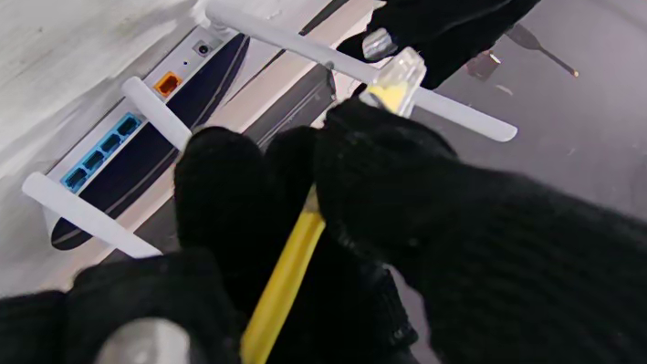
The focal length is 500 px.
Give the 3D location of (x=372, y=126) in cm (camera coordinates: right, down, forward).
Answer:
(0.8, -0.9, 8.2)

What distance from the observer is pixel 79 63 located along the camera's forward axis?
249 mm

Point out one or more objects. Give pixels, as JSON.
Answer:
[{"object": "yellow Ethernet cable", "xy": [276, 289]}]

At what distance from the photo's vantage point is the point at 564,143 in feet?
2.326

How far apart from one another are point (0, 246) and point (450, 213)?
13.04 inches

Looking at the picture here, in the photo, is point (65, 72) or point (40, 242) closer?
point (65, 72)

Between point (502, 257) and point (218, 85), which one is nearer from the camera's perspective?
point (502, 257)

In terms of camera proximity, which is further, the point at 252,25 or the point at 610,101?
the point at 610,101

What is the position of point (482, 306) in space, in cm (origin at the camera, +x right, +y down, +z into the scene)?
(1.7, 1.4, 5.5)

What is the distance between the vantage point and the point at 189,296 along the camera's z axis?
0.062m

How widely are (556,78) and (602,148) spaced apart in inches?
4.93

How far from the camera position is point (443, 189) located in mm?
66

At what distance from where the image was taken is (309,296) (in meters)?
0.108

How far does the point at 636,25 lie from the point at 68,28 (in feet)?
3.200

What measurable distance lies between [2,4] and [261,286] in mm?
157

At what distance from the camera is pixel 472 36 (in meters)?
0.275

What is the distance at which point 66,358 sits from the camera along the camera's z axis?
0.061m

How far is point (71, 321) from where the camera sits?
0.063m
